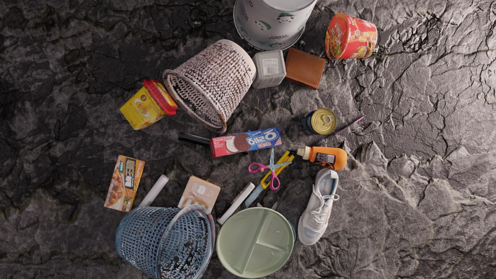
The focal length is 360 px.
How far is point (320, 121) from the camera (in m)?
1.019
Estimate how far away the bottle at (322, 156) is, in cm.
108.3
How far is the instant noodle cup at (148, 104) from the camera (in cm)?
100.8
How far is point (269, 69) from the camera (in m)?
0.997
